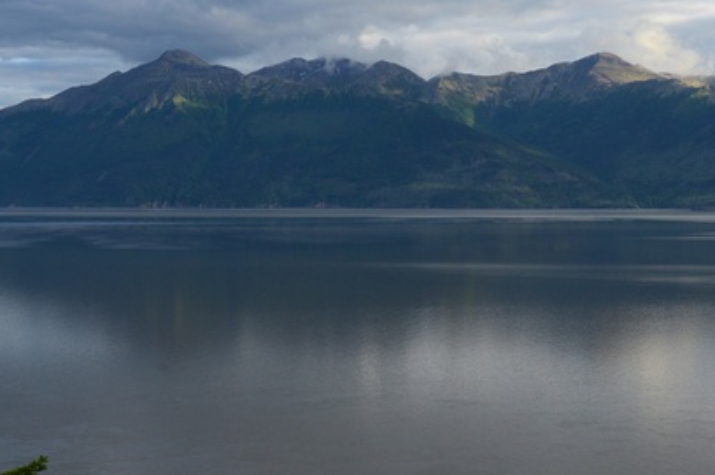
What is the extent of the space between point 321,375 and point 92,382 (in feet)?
46.7

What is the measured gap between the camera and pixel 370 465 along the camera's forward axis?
4803 cm

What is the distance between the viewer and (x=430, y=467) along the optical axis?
156ft

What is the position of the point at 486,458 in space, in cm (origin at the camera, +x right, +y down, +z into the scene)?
(605, 1023, 4876)

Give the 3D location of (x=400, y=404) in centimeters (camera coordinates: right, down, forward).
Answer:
(260, 957, 6086)

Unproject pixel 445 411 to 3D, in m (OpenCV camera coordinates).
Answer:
(5.05, 9.69, 58.90)

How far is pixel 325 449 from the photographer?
50.9 m

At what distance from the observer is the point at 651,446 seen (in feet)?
166

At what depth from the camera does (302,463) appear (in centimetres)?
4852

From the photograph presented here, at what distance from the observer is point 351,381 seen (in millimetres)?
67724

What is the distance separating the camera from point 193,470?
47.2 meters

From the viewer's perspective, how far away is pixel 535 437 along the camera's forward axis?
52.5 metres

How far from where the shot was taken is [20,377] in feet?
230
